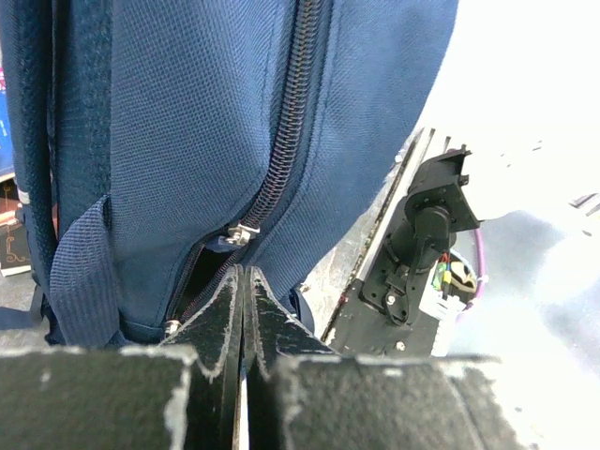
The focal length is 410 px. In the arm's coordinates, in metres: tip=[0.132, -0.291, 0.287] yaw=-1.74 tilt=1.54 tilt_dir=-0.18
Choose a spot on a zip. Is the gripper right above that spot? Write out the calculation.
Zip: pixel (245, 230)
Spot straight below the gripper: (186, 431)
Offset right in the image ≈ -0.002 m
Offset up in the image ≈ 0.016 m
Image right, in the arm's axes = (cos(yaw), sin(yaw)) = (cos(-1.74), sin(-1.74)) = (-0.168, -0.986)
Image up, in the arm's axes = (-sin(yaw), cos(yaw)) = (0.986, -0.168)
Move = offset right × image right + offset up × image up = -0.002 × (-0.168, -0.986) + 0.016 × (0.986, -0.168) = (0.016, -0.001) m
New position = tip + move = (0.132, -0.291) + (0.016, -0.001) = (0.148, -0.292) m
Length of the move = √(0.016² + (-0.001)²) = 0.016 m
Lined up (within 0.02 m)? 0.016 < 0.02, so yes
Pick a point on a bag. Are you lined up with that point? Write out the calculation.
Bag: pixel (215, 116)
Spot straight below the gripper: (186, 431)
Offset right in the image ≈ -0.019 m, after correcting for the viewing angle (in raw pixels, the point is right of the landing spot)
Offset up in the image ≈ 0.024 m
Image right, in the arm's axes = (cos(yaw), sin(yaw)) = (cos(-1.74), sin(-1.74)) = (-0.168, -0.986)
Image up, in the arm's axes = (-sin(yaw), cos(yaw)) = (0.986, -0.168)
Move = offset right × image right + offset up × image up = -0.019 × (-0.168, -0.986) + 0.024 × (0.986, -0.168) = (0.027, 0.015) m
New position = tip + move = (0.132, -0.291) + (0.027, 0.015) = (0.159, -0.276) m
Length of the move = √(0.027² + 0.015²) = 0.031 m
Lined up (within 0.02 m)? 0.031 ≥ 0.02, so no
